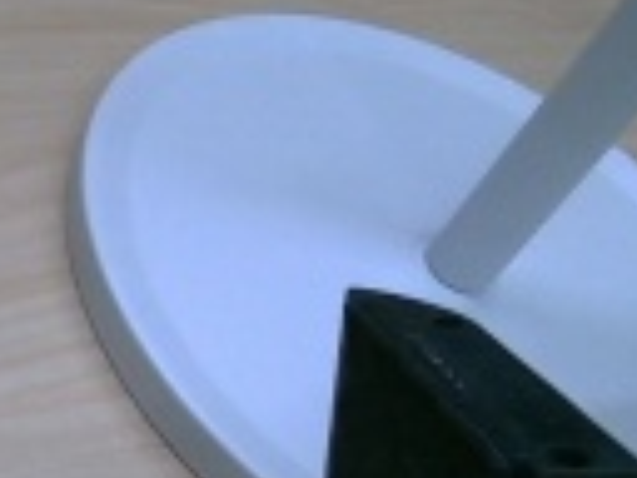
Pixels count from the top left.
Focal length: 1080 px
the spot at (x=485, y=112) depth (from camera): 37.0 cm
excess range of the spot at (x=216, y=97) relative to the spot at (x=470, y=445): 22.5 cm
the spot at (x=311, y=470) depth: 23.3 cm
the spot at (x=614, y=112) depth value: 27.0 cm
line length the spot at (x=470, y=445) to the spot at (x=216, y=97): 23.5 cm
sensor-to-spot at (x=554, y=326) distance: 30.9 cm
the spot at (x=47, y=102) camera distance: 29.8 cm
